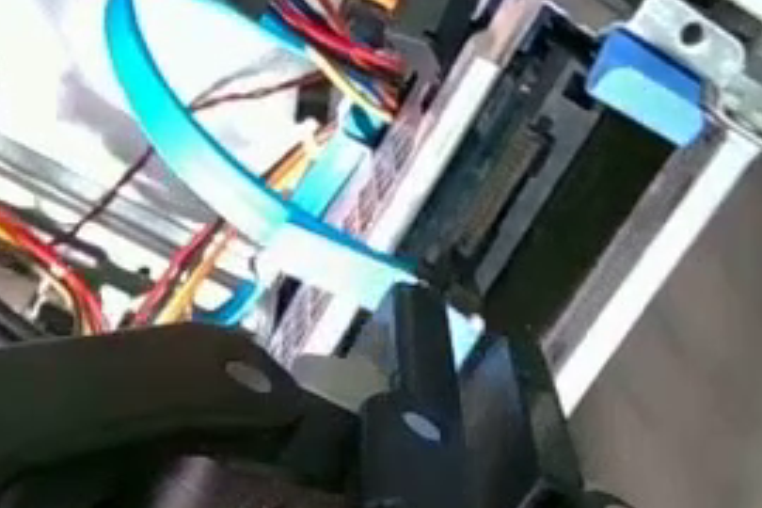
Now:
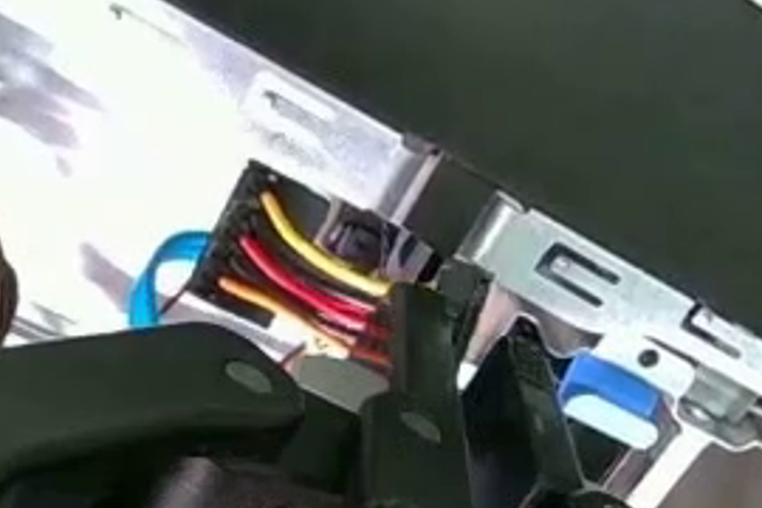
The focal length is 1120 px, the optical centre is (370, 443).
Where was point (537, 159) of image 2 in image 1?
out of view
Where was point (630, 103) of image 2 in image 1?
out of view
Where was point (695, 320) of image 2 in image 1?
out of view
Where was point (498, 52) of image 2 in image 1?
out of view
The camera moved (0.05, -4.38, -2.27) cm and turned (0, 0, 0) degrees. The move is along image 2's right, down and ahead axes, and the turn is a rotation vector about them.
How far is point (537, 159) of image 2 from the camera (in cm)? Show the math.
Match in image 1: out of view, so can't triangulate
Estimated depth ≈ 14.9 cm
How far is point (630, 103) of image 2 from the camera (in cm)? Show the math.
Match in image 1: out of view, so can't triangulate
Estimated depth ≈ 14.5 cm
